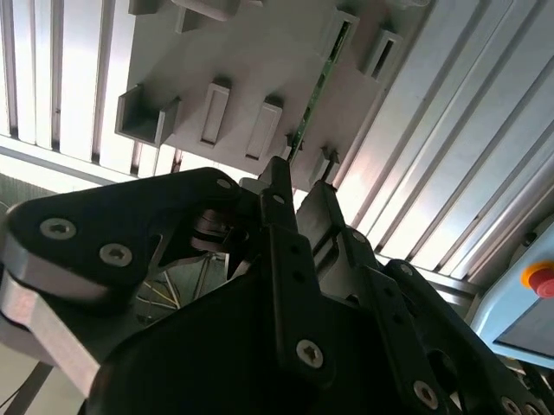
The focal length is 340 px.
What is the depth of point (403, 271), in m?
0.122
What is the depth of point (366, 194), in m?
0.355
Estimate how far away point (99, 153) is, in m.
0.345
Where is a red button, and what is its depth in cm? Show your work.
Pixel: (541, 280)
Edge pixels: (541, 269), (541, 296)
Size in the image = 296 - 269 = 27 px
True size ≈ 2.8 cm
Distance from the camera = focal length × true size / size in the image = 340 × 2.8 / 27 = 35.3 cm
